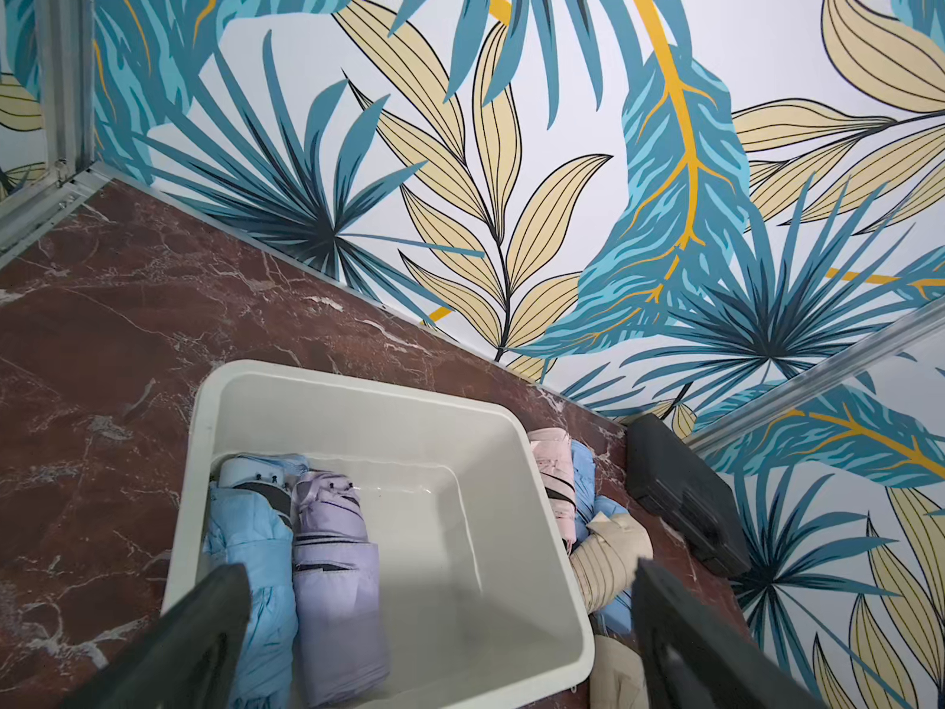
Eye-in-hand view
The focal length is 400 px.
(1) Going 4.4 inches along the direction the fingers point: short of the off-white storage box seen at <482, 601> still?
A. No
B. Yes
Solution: B
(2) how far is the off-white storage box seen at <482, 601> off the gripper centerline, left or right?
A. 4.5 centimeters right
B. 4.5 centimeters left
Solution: A
